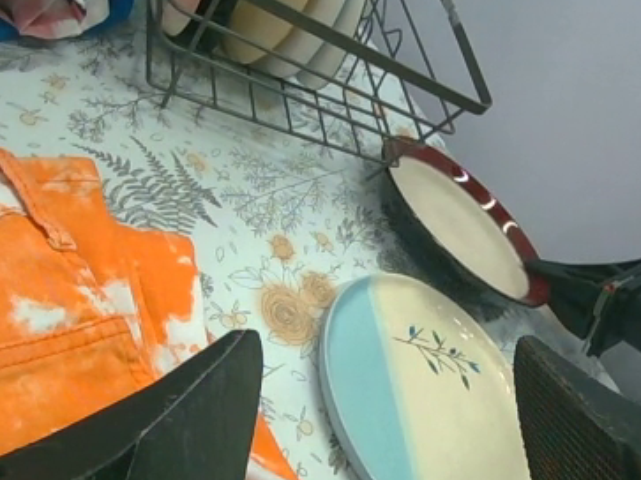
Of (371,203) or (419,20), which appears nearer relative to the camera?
(371,203)

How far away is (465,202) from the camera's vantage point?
0.69 meters

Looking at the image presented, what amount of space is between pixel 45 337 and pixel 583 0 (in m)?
0.62

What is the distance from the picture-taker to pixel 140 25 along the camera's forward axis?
0.53 metres

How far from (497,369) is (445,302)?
69 millimetres

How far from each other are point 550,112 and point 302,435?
485 mm

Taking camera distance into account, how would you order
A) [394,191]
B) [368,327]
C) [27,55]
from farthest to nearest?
[394,191]
[368,327]
[27,55]

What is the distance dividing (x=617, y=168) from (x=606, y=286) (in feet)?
0.58

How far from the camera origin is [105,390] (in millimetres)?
299

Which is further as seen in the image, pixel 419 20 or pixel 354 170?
pixel 419 20

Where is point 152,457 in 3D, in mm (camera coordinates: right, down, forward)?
(-21, 28, 89)

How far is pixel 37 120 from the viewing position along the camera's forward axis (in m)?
0.41

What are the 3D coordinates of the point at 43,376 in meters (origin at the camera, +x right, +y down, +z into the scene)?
(-0.110, 0.055, 0.285)

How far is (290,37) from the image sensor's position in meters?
0.49

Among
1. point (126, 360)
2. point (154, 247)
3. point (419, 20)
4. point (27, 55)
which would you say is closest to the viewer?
point (126, 360)

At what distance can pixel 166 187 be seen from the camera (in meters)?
0.45

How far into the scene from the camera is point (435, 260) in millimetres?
573

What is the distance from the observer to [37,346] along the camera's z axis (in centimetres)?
28.9

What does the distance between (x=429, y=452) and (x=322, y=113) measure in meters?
0.32

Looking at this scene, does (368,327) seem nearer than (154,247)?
No

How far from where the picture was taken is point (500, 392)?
535 millimetres

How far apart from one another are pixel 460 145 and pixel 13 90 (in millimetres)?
507

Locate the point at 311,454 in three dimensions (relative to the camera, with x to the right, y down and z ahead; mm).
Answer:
(-5, 122, 392)
